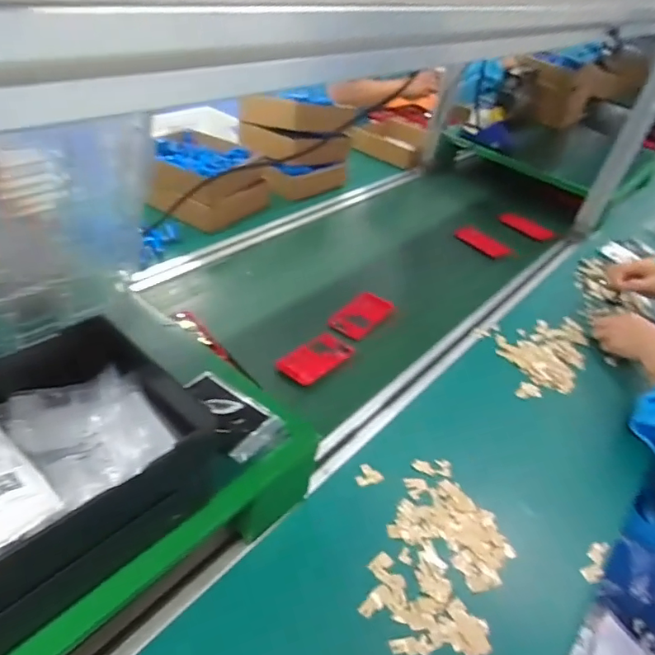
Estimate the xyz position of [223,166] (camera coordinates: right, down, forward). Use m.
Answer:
(-0.208, -0.321, 1.042)

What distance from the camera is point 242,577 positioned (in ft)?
1.81

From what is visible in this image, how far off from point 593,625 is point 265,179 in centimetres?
100.0

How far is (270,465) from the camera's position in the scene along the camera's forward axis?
1.612ft

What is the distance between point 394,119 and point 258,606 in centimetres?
150.6

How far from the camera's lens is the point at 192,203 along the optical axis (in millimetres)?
978

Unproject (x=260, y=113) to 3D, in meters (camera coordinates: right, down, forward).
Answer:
(-0.143, -0.448, 1.105)

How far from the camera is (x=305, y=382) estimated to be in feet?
2.37

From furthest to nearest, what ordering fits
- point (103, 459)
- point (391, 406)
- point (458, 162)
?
point (458, 162), point (391, 406), point (103, 459)

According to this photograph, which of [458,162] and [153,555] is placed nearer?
[153,555]

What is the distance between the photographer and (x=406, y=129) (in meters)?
1.63

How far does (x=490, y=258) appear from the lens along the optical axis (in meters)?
1.11

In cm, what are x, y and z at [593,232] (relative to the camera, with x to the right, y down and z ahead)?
(63.2, -22.4, 125.1)

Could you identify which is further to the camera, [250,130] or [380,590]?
[250,130]

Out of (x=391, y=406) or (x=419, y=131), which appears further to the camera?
(x=419, y=131)

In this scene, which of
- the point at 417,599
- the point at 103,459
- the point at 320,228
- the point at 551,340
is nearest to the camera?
the point at 103,459

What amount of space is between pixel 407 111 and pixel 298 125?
2.944ft

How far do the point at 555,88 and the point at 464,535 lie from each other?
155.2cm

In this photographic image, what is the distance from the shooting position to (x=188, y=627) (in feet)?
1.70

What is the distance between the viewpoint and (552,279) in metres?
1.05

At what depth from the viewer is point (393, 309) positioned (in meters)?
0.88

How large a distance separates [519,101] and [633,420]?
3.811 ft

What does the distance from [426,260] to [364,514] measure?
2.176ft
